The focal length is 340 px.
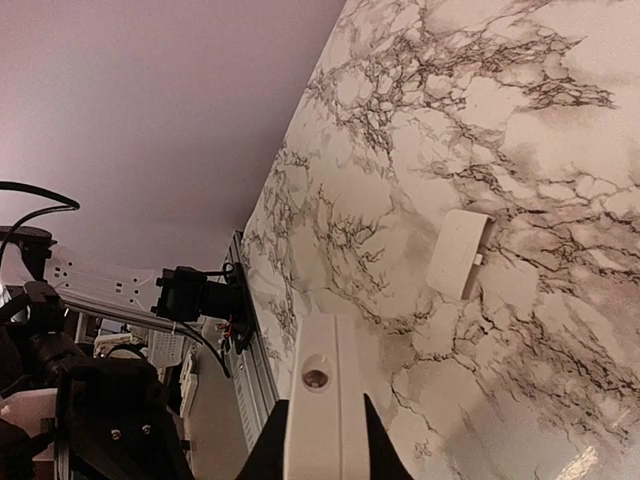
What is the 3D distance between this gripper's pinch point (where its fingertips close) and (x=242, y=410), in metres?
0.437

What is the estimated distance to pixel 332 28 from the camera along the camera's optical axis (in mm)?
614

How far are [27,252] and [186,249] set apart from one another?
38.0 centimetres

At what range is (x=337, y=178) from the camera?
0.394 metres

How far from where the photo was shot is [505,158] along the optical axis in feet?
0.633

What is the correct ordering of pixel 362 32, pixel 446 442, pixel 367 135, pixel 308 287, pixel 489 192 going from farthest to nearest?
pixel 362 32, pixel 308 287, pixel 367 135, pixel 489 192, pixel 446 442

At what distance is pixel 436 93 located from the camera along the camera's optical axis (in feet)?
0.880

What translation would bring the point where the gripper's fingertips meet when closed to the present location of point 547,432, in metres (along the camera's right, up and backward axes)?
(0.113, -0.045, -0.029)

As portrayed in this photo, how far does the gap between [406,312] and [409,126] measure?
0.542 feet

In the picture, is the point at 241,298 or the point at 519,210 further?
the point at 241,298

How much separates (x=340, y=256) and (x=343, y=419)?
28.1cm

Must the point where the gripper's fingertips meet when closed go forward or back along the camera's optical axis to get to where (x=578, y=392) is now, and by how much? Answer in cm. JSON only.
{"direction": "forward", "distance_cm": 2.3}

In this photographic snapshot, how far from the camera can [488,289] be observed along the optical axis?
184mm

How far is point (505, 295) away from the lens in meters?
0.173

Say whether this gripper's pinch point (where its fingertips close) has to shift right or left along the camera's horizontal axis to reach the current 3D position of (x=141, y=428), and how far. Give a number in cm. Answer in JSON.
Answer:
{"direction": "left", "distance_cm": 9.7}

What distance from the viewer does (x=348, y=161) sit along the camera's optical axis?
380 mm

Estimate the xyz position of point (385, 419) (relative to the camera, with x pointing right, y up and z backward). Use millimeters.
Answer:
(54, -134, -226)

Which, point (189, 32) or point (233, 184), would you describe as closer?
point (189, 32)

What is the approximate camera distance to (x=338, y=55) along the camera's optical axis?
502 mm

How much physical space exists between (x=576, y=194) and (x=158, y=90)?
2.180 ft

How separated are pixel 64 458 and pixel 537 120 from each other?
335 mm

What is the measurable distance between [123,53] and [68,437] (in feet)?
2.110

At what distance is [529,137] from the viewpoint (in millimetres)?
178

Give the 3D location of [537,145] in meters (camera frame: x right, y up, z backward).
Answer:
(0.135, 0.055, -0.171)

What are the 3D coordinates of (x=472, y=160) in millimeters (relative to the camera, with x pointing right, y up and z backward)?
(112, 54, -219)

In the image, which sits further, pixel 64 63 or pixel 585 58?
pixel 64 63

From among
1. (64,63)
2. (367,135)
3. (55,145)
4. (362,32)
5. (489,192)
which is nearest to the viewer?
(489,192)
